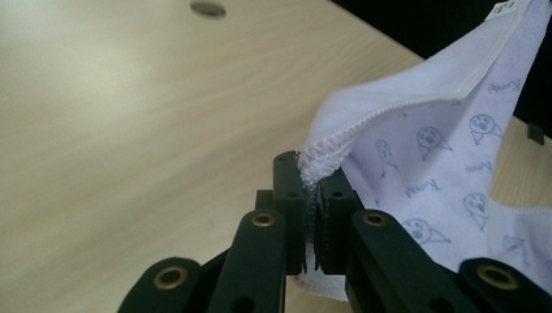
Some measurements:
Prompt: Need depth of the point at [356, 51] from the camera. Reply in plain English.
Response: 420 mm from the camera.

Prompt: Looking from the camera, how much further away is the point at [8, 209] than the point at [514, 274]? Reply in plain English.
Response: It's 114 mm farther away.

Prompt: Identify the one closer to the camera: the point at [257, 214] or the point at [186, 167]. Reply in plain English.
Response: Closer: the point at [257, 214]

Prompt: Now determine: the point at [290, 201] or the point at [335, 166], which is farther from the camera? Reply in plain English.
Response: The point at [335, 166] sits farther back.

